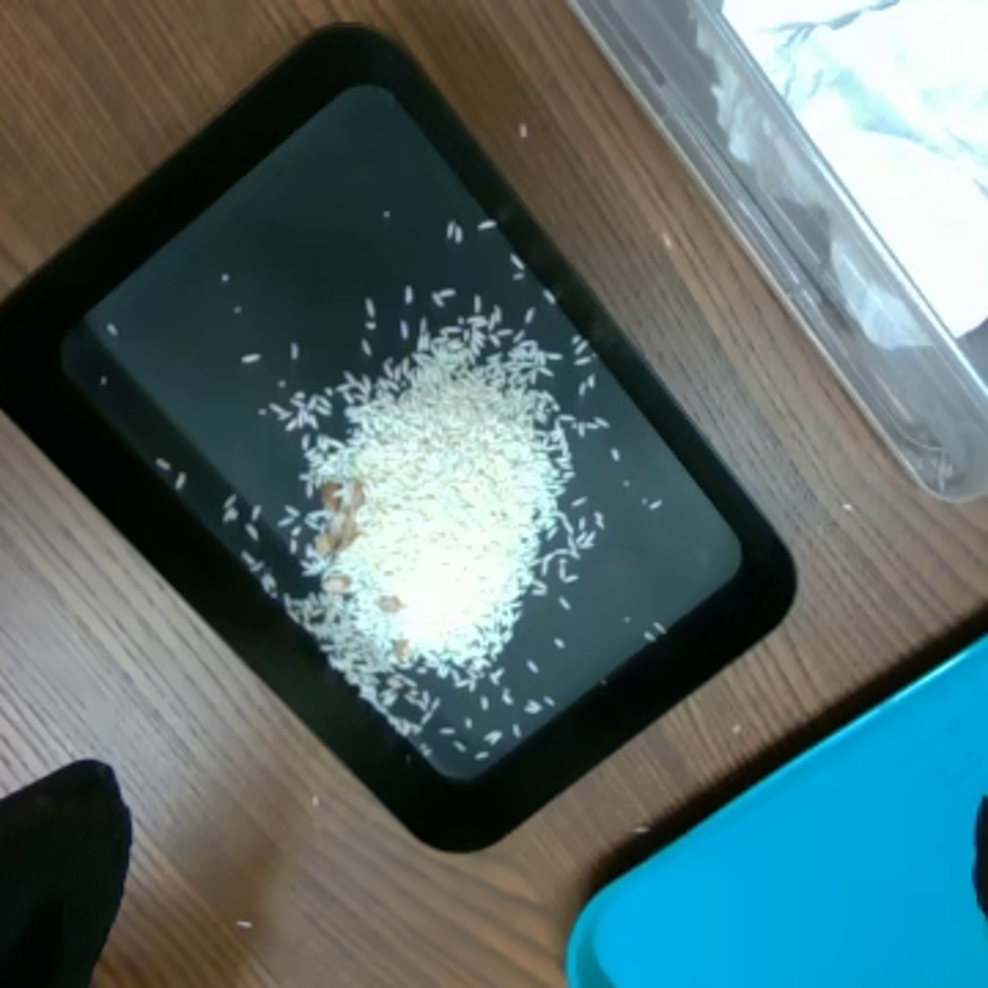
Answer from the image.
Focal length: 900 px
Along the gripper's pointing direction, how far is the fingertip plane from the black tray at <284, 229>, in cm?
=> 28.2 centimeters
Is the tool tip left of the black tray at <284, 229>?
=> no
